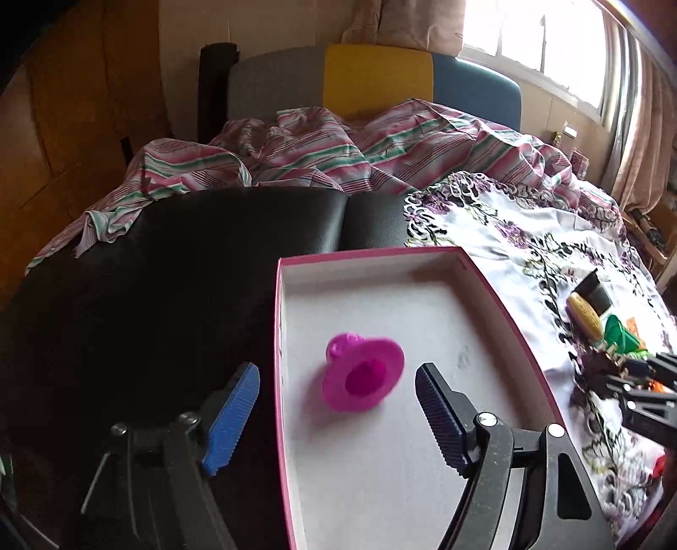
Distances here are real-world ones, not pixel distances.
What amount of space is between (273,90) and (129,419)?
38.78 inches

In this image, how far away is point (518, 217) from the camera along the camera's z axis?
38.3cm

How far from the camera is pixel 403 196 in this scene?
38.9 centimetres

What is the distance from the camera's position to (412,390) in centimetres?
17.5

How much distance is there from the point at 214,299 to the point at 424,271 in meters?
0.216

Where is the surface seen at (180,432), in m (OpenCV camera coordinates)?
(-0.047, 0.041, 0.061)

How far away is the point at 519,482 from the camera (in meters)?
0.115

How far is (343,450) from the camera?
146mm

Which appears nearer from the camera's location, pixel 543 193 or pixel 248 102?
pixel 543 193

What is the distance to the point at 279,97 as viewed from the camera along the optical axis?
698 millimetres

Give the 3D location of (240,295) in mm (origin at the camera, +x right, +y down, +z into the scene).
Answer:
(-96, -1, 249)

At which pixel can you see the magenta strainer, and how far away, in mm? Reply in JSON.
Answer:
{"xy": [362, 375], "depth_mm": 157}

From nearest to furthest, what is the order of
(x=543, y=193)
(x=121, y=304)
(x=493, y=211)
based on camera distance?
(x=121, y=304) < (x=493, y=211) < (x=543, y=193)

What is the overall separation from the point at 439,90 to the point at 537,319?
0.833m

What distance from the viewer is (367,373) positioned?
15.7 cm

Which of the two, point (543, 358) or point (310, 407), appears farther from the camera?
point (543, 358)

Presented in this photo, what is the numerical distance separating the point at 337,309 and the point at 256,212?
0.226 meters

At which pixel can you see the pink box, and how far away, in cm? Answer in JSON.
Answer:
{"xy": [486, 345], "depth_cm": 19.7}

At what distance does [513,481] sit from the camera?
117 mm
